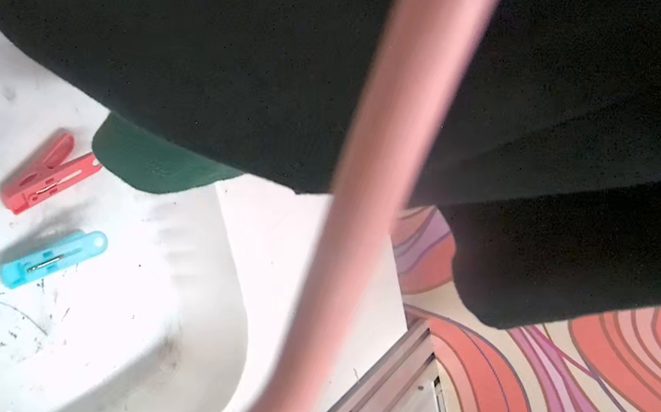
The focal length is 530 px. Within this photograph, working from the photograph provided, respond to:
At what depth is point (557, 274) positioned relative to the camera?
7.08 inches

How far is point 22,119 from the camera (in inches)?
10.50

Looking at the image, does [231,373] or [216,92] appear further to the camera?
[231,373]

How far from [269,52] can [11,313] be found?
0.721ft

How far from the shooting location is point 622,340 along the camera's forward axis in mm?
606

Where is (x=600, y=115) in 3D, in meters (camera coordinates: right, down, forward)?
(0.051, -0.017, 0.116)

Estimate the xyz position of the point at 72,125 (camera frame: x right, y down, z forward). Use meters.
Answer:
(-0.157, -0.046, 0.293)

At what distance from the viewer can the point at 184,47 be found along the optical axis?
134 millimetres

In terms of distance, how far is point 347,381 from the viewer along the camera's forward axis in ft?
1.770

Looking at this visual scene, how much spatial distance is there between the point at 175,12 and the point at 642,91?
0.104 metres

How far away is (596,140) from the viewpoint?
0.117 m

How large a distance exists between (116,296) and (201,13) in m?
0.233

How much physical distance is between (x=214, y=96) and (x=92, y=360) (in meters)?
0.226

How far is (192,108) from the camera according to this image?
0.467 feet

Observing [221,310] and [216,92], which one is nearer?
[216,92]

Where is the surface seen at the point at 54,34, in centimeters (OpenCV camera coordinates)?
(-8.5, -5.0, 14.6)

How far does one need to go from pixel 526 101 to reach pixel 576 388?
598 millimetres

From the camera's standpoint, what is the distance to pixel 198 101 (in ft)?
0.461

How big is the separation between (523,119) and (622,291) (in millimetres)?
82

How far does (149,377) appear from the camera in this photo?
0.329m
